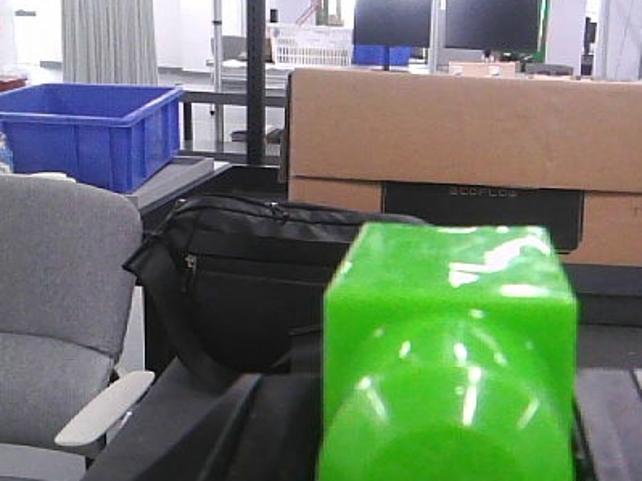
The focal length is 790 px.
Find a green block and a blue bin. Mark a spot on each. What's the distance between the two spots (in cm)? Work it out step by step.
Green block: pixel (446, 476), depth ≈ 7.7 cm
Blue bin: pixel (73, 132), depth ≈ 147.7 cm
Difference across the image ≈ 67.0 cm
Depth difference = 147.7 − 7.7 = 140.0 cm
Straight-line distance = √(difference across the image² + depth difference²) = √(67.0² + 140.0²) = 155.2 cm
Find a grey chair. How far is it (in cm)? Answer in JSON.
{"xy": [18, 285], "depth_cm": 120.0}
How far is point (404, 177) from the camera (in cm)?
93.1
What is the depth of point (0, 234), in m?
1.21
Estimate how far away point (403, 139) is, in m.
0.93
